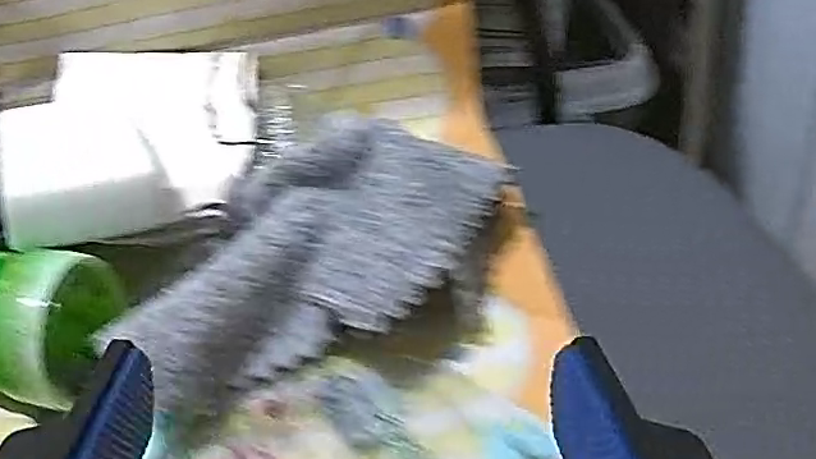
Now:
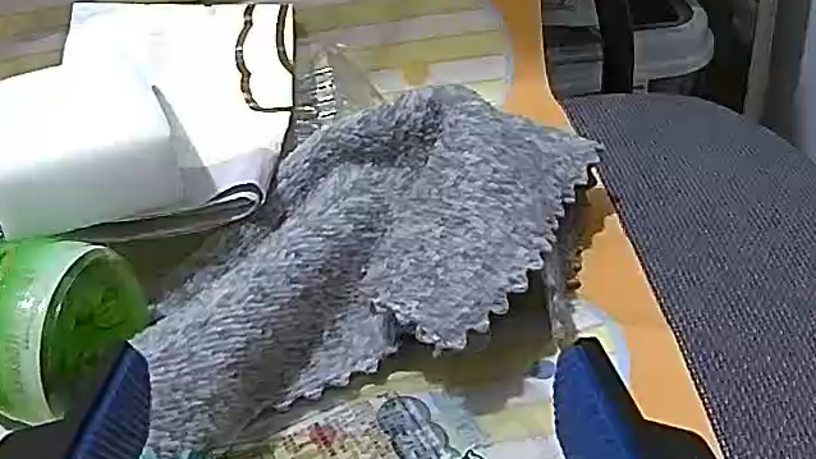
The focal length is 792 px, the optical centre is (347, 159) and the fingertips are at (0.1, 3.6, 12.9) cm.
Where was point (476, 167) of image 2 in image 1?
[395, 186]
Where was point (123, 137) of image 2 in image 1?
[111, 167]
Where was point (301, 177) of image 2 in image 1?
[258, 198]
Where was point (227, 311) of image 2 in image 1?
[192, 302]
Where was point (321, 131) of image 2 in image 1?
[277, 160]
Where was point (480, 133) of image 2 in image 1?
[400, 158]
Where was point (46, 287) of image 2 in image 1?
[45, 287]
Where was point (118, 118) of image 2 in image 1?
[105, 151]
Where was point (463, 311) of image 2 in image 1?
[381, 300]
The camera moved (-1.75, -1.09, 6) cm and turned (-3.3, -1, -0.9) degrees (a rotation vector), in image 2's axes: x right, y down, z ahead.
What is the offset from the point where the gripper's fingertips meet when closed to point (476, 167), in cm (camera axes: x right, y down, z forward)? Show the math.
In image 1: (395, 186)
Lens distortion: small
With the camera's turn undone = (395, 186) rotated by (3.3, 1, 0.9) degrees = (409, 141)
Parallax in x = 409 - 476 = -67 px
Pixels from centre = 409 - 347 = 62 px
Depth = (focal length · move right - pixels from centre · move ahead) / parallax = (792 · (-1.75) - 62 · 6) / (-67) = (-1386 - 372) / (-67) = -1758 / (-67) = 26.2 cm
Right of the camera = (x - centre x) · depth / focal length = (476 - 347) · 26.2 / 792 = 4.3 cm
Down from the camera = (y - centre y) · depth / focal length = (167 - 159) · 26.2 / 792 = 0.3 cm
Offset = (right, down, depth) - fingertips = (4.3, 0.3, 26.2) - (0.1, 3.6, 12.9) = (4.2, -3.3, 13.3) cm
If I closed now, would that point be between the fingertips? no
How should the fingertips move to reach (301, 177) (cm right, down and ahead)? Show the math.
In image 1: (258, 198)
Lens distortion: small
With the camera's turn undone = (258, 198) rotated by (3.3, 1, 0.9) degrees = (272, 151)
Parallax in x = 272 - 301 = -29 px
Pixels from centre = 272 - 347 = -75 px
Depth = (focal length · move right - pixels from centre · move ahead) / parallax = (792 · (-1.75) - (-75) · 6) / (-29) = (-1386 - (-450)) / (-29) = -936 / (-29) = 32.3 cm
Right of the camera = (x - centre x) · depth / focal length = (301 - 347) · 32.3 / 792 = -1.9 cm
Down from the camera = (y - centre y) · depth / focal length = (177 - 159) · 32.3 / 792 = 0.7 cm
Offset = (right, down, depth) - fingertips = (-1.9, 0.7, 32.3) - (0.1, 3.6, 12.9) = (-2.0, -2.9, 19.4) cm
If I closed now, would that point be between the fingertips? no
